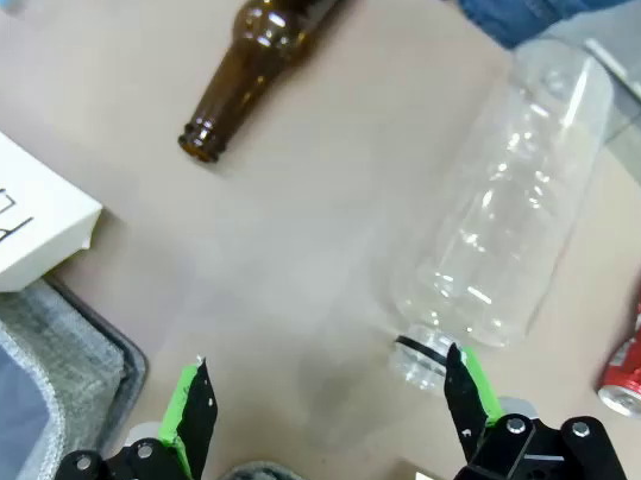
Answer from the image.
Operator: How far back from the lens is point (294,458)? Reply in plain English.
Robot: The distance from the camera to point (294,458) is 23.3 centimeters.
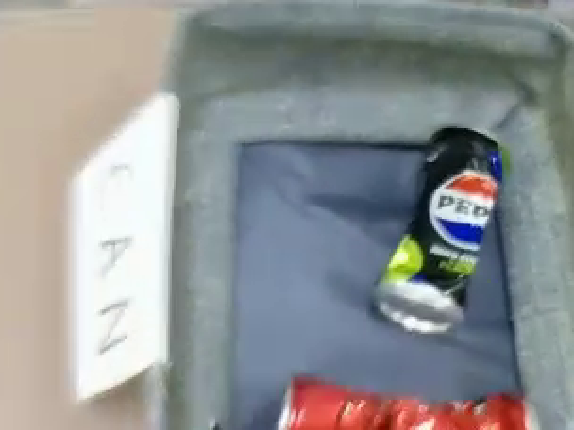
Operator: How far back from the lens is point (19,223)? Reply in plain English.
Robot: The distance from the camera to point (19,223) is 39.4 centimeters.
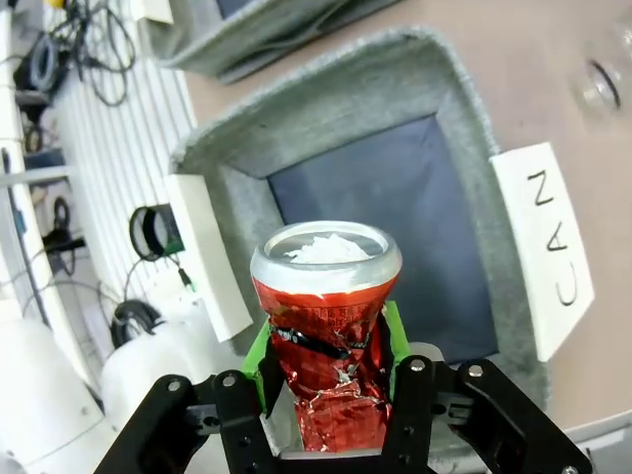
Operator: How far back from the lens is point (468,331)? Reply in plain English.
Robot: The distance from the camera to point (468,331) is 29.9 centimeters.
